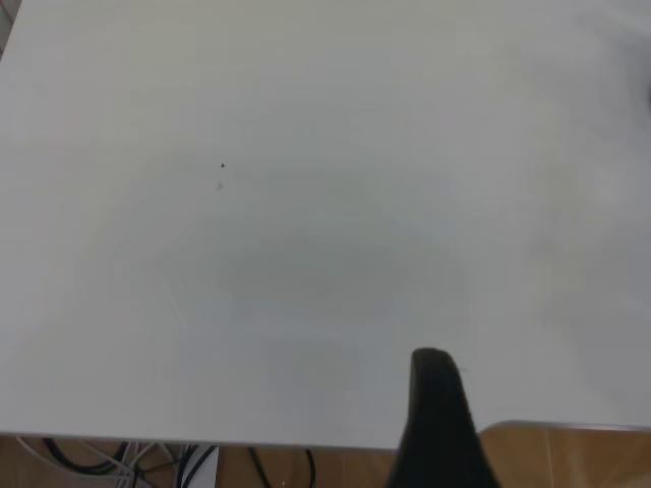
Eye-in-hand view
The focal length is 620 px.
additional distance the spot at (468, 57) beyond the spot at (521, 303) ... 11.0 centimeters
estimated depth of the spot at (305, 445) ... 45.2 centimeters
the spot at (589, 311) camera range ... 50.4 centimeters
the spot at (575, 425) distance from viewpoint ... 46.7 centimeters
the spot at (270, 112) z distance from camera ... 57.4 centimeters
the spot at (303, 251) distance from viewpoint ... 51.4 centimeters
